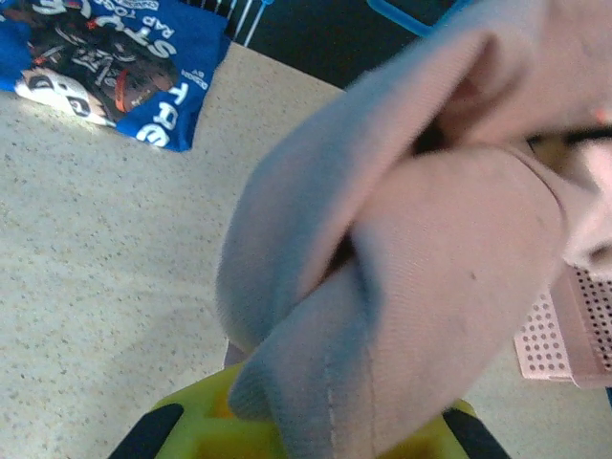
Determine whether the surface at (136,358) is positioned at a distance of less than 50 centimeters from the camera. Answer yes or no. yes
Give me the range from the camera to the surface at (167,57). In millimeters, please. Roughly 442 millimeters.
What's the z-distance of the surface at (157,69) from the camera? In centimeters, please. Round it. The surface at (157,69) sits about 43 centimeters away.
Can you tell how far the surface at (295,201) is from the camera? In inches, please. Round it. Around 3 inches.
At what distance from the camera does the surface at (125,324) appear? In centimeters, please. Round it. Around 35 centimeters.
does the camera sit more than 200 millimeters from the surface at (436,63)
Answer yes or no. no
